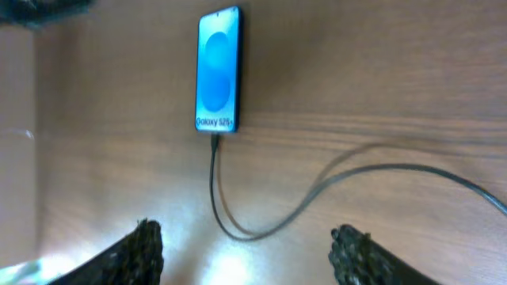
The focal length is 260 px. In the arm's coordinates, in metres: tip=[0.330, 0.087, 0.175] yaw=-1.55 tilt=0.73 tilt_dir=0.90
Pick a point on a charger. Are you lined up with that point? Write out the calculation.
Charger: at (211, 170)
Spot straight below the gripper: (361, 180)
Gap right in the image ≈ -0.198 m
Gap up in the image ≈ -0.003 m
Image right, in the arm's axes = (cos(yaw), sin(yaw)) = (cos(-1.55), sin(-1.55)) = (0.021, -1.000)
Image up, in the arm's axes = (-sin(yaw), cos(yaw)) = (1.000, 0.021)
Move = gap right × image right + gap up × image up = -0.198 × (0.021, -1.000) + (-0.003) × (1.000, 0.021) = (-0.007, 0.198) m
New position = tip + move = (0.330, 0.087) + (-0.007, 0.198) = (0.323, 0.285) m
Distance to move = √((-0.007)² + 0.198²) = 0.198 m
Lined up (within 0.02 m)? 0.198 ≥ 0.02, so no
